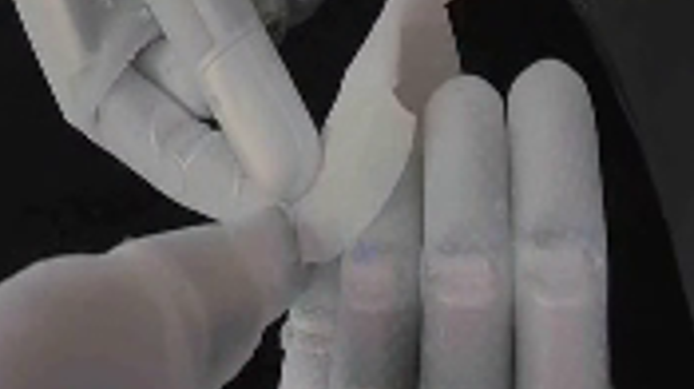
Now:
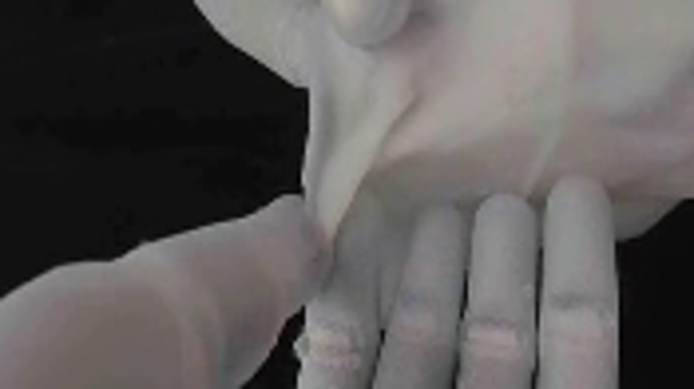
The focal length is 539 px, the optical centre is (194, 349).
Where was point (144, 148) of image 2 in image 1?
[112, 223]
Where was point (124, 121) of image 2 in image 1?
[91, 198]
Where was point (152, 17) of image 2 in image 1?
hidden
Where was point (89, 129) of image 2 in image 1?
[58, 211]
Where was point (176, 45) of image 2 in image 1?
hidden
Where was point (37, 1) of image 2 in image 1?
out of view
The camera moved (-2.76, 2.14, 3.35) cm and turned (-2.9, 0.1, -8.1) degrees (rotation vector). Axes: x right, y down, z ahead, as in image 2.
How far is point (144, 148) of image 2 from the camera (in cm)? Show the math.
Match in image 1: (112, 223)
Lens distortion: too large to triangulate
Depth ≈ 72.2 cm
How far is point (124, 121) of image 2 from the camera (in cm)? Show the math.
Match in image 1: (91, 198)
Lens distortion: too large to triangulate
Depth ≈ 74.5 cm
